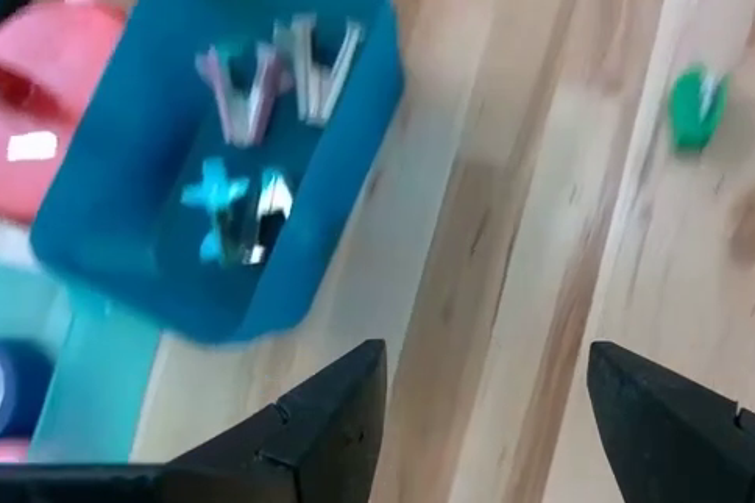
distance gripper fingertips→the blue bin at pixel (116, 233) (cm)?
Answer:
Around 26.3 cm to the blue bin at pixel (116, 233).
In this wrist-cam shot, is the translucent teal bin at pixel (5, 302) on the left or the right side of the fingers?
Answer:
Pretty sure it's left.
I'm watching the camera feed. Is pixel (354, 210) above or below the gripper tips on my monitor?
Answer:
In the image, pixel (354, 210) is above the gripper tips.
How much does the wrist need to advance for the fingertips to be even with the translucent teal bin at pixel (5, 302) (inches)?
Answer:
7.7 in.
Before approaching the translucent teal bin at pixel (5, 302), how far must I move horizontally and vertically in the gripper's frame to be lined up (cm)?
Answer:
The sideways and vertical offset from the gripper's axis to the translucent teal bin at pixel (5, 302) is 28.9 cm left and 6.2 cm down.
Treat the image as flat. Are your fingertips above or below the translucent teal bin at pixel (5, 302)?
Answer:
In the image, the fingertips are below the translucent teal bin at pixel (5, 302).
